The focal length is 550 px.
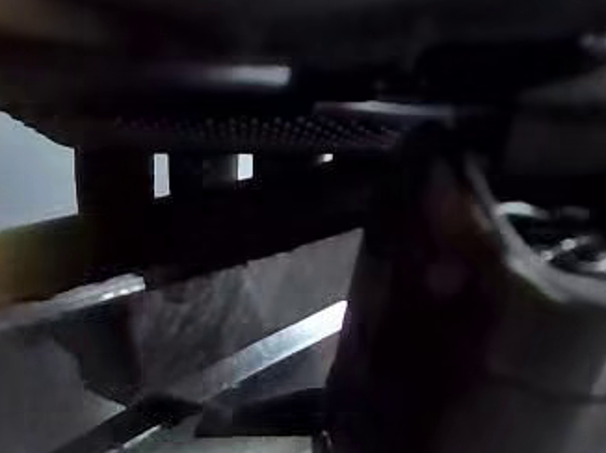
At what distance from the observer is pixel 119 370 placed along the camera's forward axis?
81mm

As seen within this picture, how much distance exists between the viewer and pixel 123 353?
0.080 metres

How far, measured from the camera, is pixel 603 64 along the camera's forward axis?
0.058 meters

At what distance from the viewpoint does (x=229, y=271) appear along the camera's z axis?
0.085m

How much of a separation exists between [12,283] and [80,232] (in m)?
0.016

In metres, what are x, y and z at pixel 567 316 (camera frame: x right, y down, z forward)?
(0.023, 0.008, 0.052)

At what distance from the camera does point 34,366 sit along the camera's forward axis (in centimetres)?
7.2

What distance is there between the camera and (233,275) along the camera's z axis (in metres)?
0.086

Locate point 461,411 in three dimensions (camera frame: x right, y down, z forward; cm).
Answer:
(1.7, 2.0, 6.0)

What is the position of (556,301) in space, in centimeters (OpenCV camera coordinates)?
(2.2, 0.7, 5.1)

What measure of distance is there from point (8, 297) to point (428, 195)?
0.173 feet

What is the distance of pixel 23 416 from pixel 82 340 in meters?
0.014

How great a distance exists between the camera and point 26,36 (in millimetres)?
50

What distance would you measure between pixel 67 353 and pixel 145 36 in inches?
1.82

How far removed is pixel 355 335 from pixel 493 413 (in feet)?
0.065

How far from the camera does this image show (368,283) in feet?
0.228

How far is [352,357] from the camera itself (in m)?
0.074
